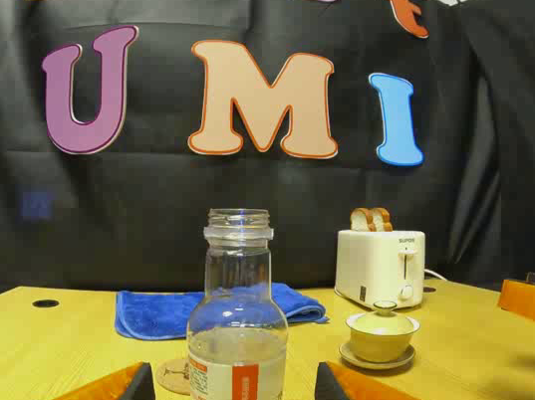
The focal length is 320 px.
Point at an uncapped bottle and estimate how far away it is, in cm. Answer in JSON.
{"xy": [236, 342], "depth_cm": 16.6}
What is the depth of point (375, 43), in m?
0.71
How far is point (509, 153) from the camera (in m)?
0.75
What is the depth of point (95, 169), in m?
0.63
